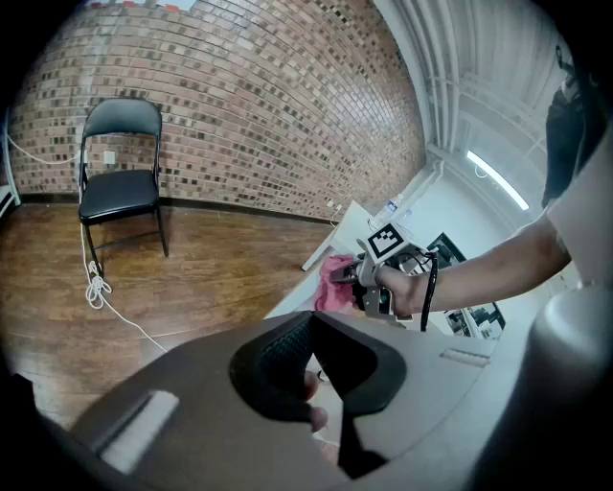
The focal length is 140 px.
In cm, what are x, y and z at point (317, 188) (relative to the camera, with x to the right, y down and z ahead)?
(10.7, -65.5, 172.3)

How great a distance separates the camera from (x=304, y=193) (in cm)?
167.7

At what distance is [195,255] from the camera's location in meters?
0.821

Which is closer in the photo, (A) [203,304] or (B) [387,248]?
(B) [387,248]

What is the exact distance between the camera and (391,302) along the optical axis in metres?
0.197

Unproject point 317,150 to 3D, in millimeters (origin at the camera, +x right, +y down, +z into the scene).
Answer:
(87, -914, 1306)

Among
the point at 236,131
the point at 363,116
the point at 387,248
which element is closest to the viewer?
the point at 387,248

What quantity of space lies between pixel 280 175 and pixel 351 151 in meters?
0.923

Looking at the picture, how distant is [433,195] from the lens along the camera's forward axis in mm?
2680

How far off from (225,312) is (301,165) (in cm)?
139.4

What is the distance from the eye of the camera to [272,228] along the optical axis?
153.0cm

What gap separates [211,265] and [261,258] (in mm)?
404

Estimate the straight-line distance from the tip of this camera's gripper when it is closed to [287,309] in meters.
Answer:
0.418

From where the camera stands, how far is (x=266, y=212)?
1590 mm

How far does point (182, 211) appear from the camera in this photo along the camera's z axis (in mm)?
968

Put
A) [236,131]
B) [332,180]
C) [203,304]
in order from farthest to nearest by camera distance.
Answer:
[332,180], [236,131], [203,304]

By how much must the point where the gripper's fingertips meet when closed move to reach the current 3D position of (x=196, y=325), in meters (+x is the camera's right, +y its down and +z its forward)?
(-0.575, 0.374, 0.453)

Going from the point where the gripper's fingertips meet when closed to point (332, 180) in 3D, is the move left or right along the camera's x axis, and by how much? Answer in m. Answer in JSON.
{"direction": "right", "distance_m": 0.299}

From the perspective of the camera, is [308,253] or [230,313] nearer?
[230,313]

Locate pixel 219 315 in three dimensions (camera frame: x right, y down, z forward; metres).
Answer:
(-0.491, 0.407, 0.675)

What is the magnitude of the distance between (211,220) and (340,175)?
1.558 m

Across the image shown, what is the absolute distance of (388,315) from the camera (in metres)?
0.188

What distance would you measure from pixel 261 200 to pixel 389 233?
4.688ft

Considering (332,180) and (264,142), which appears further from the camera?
(332,180)

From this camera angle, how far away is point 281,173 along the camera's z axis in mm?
1311

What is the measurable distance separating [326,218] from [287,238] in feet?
3.235

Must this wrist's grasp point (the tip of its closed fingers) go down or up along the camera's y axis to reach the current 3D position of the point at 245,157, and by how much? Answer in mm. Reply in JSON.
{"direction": "up", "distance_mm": 733}
